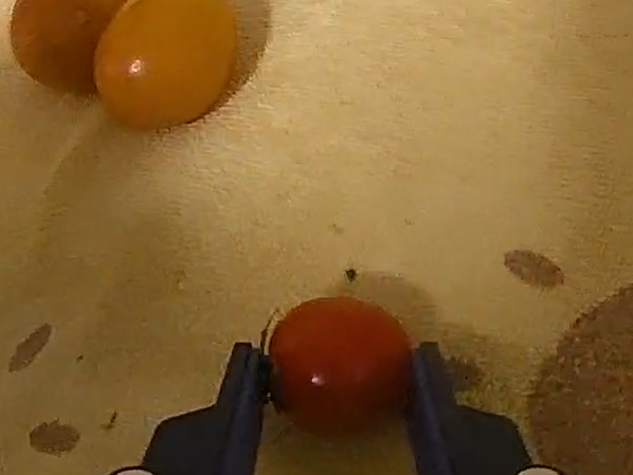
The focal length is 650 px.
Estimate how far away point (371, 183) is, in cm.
14.3
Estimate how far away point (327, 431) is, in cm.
11.4
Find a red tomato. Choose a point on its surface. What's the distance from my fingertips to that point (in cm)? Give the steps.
Where the fingertips would meet: pixel (335, 382), depth ≈ 12.9 cm
Red tomato: pixel (339, 355), depth ≈ 11.1 cm
Ahead = object depth - fingertip depth = 11.1 - 12.9 = -1.8 cm
Right of the fingertips ≈ 0.1 cm
Down from the fingertips ≈ -1.0 cm
Total distance = √(ahead² + right² + down²) = √((-1.8)² + 0.1² + (-1.0)²) = 2.1 cm
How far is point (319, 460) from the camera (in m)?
0.12
